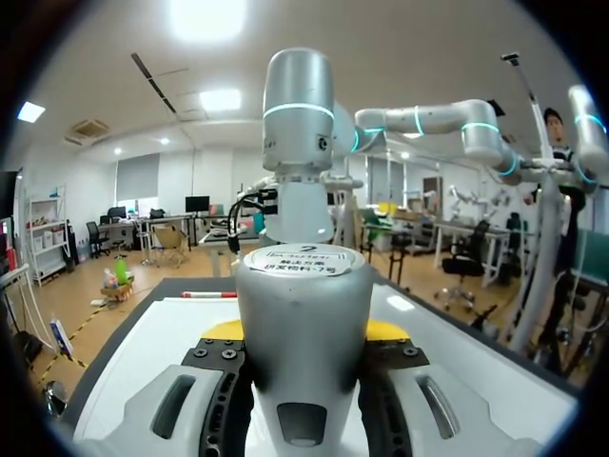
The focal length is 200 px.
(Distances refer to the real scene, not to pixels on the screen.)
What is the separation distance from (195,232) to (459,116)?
5.027m

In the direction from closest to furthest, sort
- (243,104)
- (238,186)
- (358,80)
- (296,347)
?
(296,347) → (358,80) → (243,104) → (238,186)

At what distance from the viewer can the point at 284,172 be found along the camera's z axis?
23.8cm

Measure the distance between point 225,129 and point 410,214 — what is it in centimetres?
414.1

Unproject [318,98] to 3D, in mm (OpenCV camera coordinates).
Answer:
(11, -176, 216)

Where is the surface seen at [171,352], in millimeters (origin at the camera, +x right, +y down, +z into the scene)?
(-211, 179, 216)

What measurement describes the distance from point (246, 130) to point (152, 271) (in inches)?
126.13

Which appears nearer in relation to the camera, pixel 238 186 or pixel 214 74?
pixel 214 74

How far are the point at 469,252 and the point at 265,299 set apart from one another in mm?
2374

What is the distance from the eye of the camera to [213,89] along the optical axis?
78.33 inches

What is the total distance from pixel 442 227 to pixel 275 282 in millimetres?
3370

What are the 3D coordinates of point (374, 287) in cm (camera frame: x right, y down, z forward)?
(17.4, 13.8, 51.0)

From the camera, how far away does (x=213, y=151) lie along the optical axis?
14.044ft

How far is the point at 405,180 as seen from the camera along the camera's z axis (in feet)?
15.203

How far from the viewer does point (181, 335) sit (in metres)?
0.264

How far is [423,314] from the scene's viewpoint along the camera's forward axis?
0.350m

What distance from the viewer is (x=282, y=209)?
242 mm

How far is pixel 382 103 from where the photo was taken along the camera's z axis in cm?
253.9

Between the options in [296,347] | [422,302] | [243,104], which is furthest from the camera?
[243,104]

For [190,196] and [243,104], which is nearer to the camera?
[243,104]

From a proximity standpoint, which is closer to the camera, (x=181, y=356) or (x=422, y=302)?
(x=181, y=356)

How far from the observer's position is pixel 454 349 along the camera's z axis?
22.4cm

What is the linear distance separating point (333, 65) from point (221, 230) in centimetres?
217.9
